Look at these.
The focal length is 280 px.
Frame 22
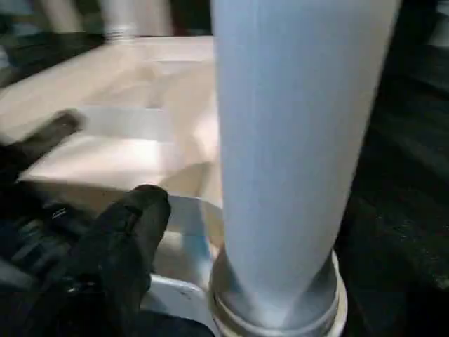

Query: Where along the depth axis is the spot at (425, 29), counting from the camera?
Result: The depth is 544 mm.
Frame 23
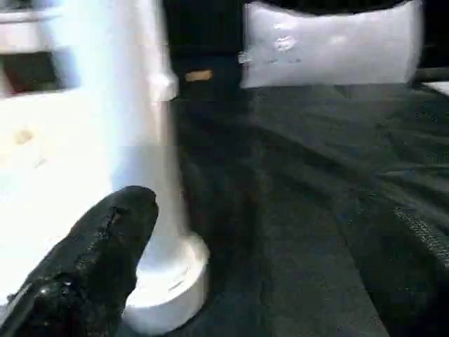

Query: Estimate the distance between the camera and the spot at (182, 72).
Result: Depth: 717 mm.
